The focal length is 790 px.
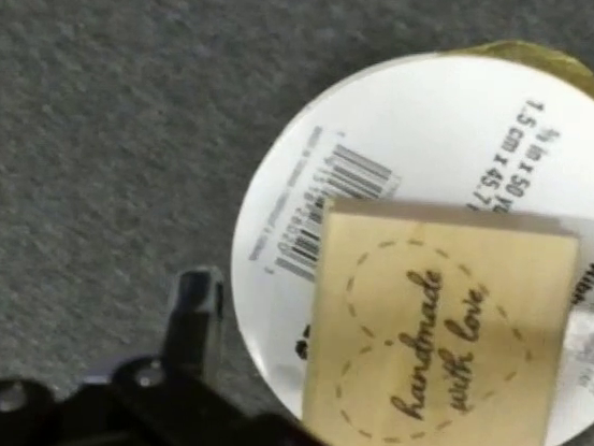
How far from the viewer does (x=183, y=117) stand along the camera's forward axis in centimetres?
19.6

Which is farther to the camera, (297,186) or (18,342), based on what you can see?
(18,342)

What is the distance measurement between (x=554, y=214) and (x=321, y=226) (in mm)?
53

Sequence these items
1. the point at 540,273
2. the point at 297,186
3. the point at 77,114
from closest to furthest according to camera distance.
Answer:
the point at 540,273
the point at 297,186
the point at 77,114

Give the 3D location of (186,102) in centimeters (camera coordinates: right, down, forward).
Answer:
(-2.8, -3.0, 19.5)

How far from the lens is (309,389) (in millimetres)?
167

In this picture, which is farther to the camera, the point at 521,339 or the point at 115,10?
the point at 115,10

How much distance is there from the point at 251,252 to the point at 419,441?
5.5 cm

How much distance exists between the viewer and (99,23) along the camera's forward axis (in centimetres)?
19.2

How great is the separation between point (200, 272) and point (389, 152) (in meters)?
0.051

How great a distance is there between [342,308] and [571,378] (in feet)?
0.204

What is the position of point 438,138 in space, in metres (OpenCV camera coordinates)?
(0.031, -0.019, 0.172)

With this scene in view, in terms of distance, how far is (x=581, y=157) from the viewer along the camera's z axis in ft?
0.565

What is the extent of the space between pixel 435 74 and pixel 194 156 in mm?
64

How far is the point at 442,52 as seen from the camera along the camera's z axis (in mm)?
190

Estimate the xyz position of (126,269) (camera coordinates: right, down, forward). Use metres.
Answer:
(-0.045, 0.012, 0.205)

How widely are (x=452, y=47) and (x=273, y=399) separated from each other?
4.02 inches

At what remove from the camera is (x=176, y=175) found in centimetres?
19.9

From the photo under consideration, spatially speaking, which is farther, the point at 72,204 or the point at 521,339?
the point at 72,204

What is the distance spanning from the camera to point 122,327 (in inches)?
8.19

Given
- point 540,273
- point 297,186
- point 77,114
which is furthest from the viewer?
point 77,114

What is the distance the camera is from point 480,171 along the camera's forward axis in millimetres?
174

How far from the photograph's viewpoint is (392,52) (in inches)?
7.49
